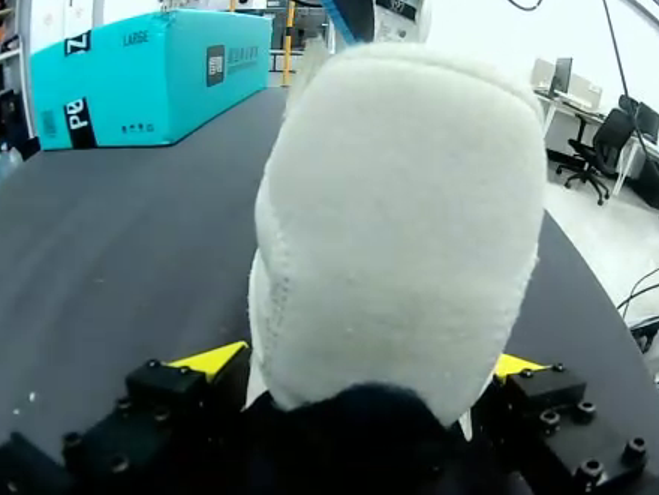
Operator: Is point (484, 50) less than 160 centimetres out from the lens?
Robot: no
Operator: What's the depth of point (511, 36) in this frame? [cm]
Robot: 224.5 centimetres
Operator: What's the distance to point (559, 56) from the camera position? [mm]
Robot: 2235 millimetres
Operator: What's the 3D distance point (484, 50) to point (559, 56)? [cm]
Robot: 94.3 centimetres
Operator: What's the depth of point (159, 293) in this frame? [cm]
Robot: 15.3 centimetres
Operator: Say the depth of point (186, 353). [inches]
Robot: 5.0 inches
